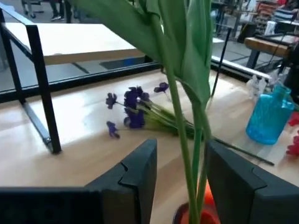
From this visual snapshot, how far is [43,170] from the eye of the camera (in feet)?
0.939

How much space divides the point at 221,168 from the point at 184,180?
0.731 ft

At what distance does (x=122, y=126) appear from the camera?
0.388m

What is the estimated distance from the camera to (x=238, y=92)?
582 mm

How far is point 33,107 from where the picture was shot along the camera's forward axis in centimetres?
41.1

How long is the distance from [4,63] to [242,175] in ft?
10.213

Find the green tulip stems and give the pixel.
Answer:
(182,118)

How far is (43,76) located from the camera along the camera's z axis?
24.4 centimetres

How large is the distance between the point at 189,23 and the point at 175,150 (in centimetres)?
25.2

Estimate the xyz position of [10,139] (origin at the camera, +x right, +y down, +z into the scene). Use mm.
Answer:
(-219, 43, 333)

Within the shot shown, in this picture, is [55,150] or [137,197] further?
[55,150]

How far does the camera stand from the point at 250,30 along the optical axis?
4.988 metres

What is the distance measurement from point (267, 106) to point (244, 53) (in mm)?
4540

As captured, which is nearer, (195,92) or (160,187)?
(195,92)

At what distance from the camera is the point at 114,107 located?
1.459ft

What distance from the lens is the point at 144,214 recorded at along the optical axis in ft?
0.245

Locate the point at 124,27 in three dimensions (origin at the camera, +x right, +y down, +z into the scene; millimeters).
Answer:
(-13, -46, 111)

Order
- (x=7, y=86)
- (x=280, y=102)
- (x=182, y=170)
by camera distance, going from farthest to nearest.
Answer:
(x=7, y=86), (x=280, y=102), (x=182, y=170)
